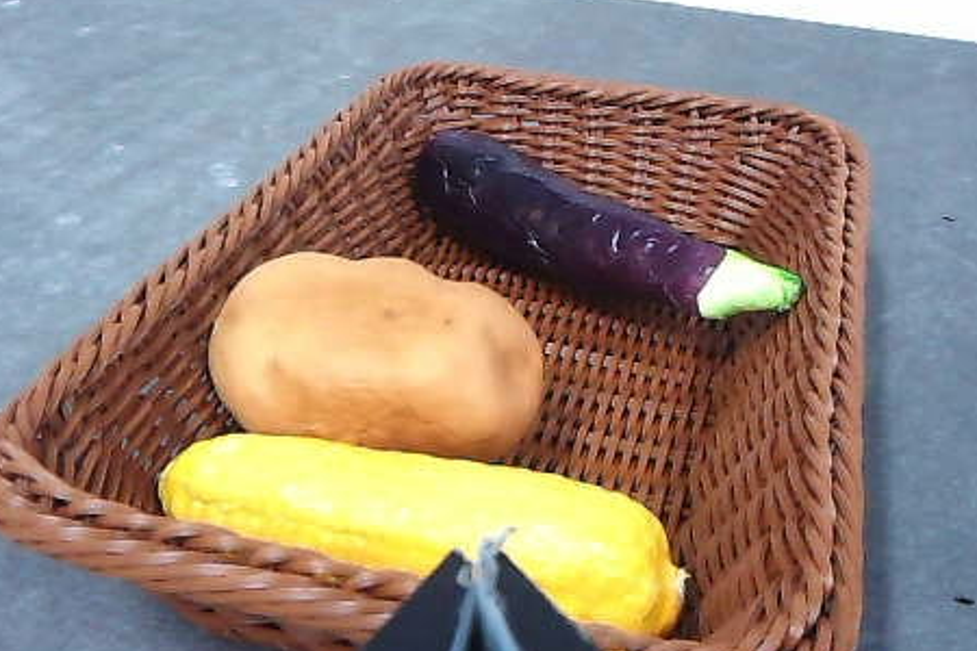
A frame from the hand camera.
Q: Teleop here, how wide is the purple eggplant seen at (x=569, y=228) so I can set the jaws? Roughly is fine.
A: 36 millimeters
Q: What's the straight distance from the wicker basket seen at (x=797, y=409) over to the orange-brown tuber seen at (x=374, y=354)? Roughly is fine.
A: 107 millimeters
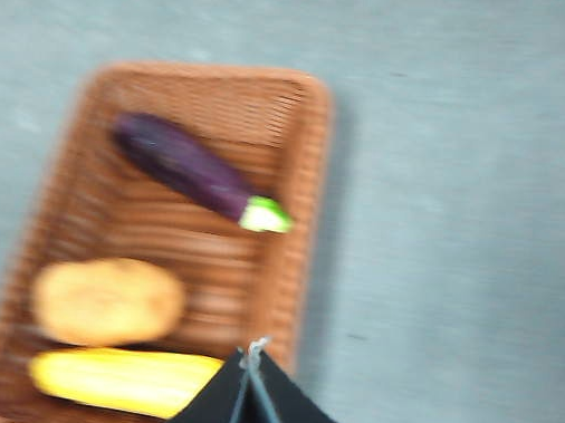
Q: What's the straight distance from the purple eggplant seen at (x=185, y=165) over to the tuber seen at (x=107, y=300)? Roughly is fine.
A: 119 millimeters
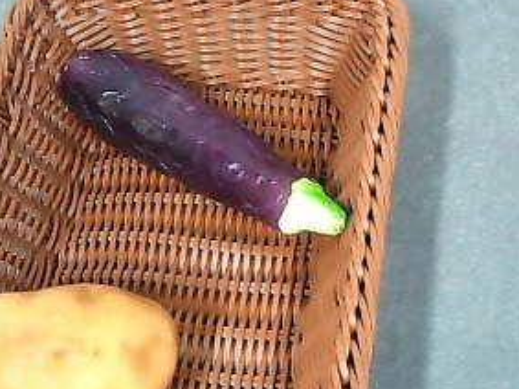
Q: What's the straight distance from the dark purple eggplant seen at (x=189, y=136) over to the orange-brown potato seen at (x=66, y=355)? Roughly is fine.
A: 117 millimeters
